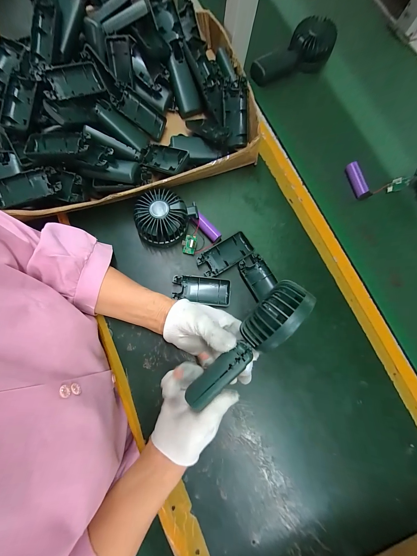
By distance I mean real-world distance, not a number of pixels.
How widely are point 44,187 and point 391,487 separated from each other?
0.692 metres

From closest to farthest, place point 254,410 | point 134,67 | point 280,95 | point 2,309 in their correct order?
1. point 2,309
2. point 254,410
3. point 134,67
4. point 280,95

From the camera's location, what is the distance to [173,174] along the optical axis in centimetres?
35.9

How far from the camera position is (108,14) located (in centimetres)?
40.1

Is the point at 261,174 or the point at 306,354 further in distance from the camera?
the point at 261,174

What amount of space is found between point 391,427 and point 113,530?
40.0 cm

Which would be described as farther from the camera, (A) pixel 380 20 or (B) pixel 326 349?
(A) pixel 380 20

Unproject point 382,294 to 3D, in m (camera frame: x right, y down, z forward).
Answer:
(0.329, 0.038, 0.438)

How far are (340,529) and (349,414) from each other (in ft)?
0.496

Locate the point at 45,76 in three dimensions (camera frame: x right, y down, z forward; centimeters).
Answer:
(-25.3, -30.3, 34.8)

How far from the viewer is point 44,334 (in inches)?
8.41

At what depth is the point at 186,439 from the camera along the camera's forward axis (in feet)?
0.758

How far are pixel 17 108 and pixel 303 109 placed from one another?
557mm

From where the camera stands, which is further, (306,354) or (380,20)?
(380,20)

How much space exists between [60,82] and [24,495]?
53.1 cm

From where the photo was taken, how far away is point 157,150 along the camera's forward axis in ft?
1.300

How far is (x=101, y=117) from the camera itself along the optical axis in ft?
1.217

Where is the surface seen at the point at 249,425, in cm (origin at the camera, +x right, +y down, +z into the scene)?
(6.0, 22.5, 30.9)

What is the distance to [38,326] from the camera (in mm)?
212

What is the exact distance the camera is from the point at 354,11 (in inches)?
22.99

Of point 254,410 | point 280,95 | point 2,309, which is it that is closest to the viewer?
point 2,309

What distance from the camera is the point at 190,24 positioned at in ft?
1.488

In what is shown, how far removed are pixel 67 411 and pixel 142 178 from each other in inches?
14.16
